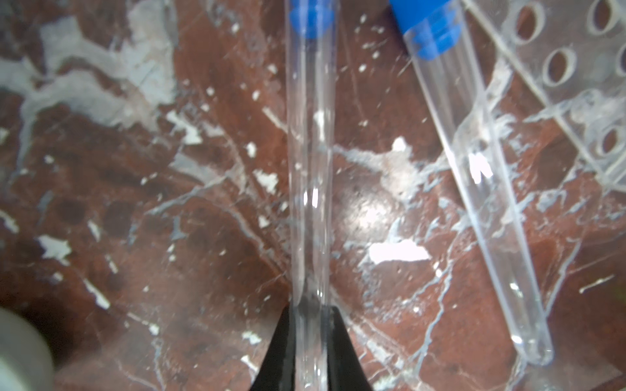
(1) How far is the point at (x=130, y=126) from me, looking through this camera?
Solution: 73 mm.
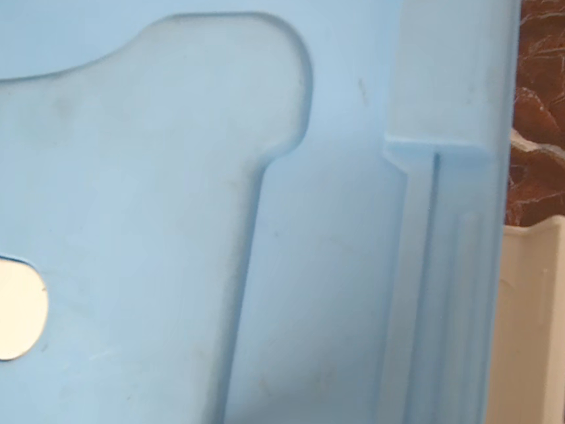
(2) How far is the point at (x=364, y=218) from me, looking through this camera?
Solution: 99 mm.
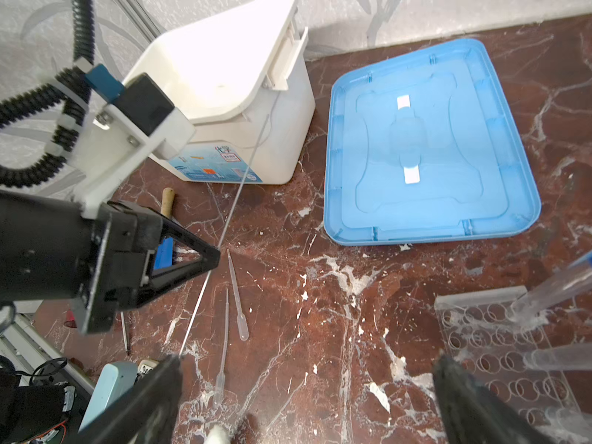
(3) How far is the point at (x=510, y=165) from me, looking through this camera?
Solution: 301 mm.
